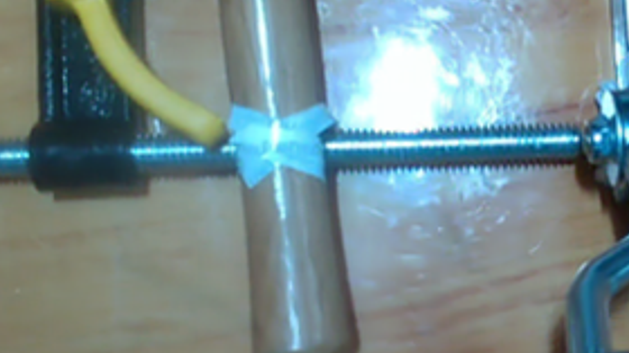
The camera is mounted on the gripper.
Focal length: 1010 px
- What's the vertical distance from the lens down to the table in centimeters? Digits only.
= 41.9
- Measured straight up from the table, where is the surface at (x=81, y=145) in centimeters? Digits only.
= 2.7
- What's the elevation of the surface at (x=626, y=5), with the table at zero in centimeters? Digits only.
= 2.7
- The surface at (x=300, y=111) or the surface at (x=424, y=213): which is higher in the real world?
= surface at (x=300, y=111)
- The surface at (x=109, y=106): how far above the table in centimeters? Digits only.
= 1.8
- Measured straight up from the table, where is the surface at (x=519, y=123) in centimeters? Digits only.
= 0.0
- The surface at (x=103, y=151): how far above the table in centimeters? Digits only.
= 2.5
